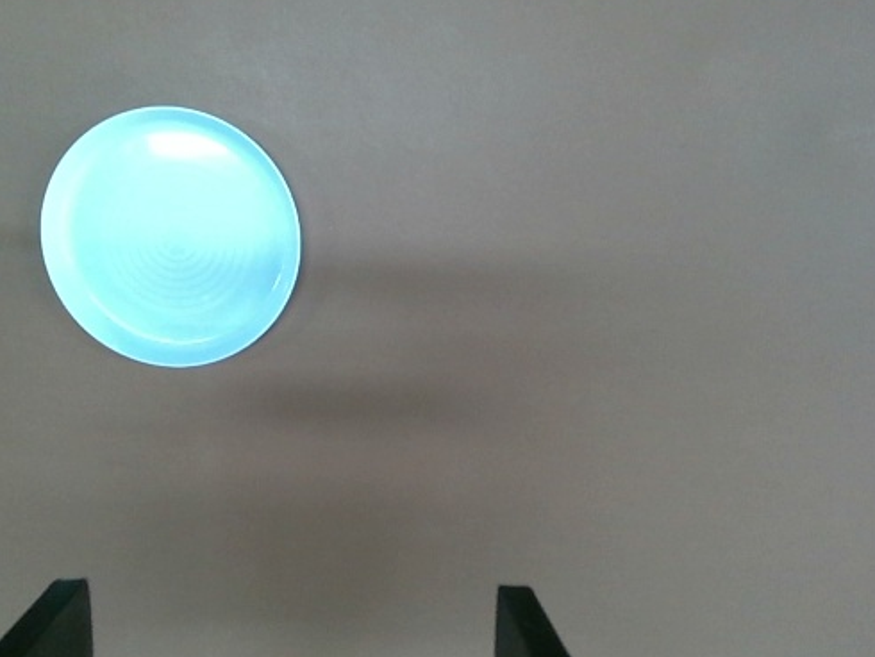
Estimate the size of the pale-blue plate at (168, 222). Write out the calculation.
Actual size: about 18.5 cm
Edges: (41, 237), (299, 237)
Size in the image = 299 - 41 = 258 px
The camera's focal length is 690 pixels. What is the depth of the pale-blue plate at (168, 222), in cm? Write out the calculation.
Distance from the camera = focal length * actual size / size in the image = 690 * 18.5 / 258 = 49.5 cm
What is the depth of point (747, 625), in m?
0.60
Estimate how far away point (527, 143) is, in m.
0.50
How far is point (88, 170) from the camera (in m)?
0.49
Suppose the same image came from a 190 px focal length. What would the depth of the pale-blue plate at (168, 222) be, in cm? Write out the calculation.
Distance from the camera = focal length * actual size / size in the image = 190 * 18.5 / 258 = 13.6 cm
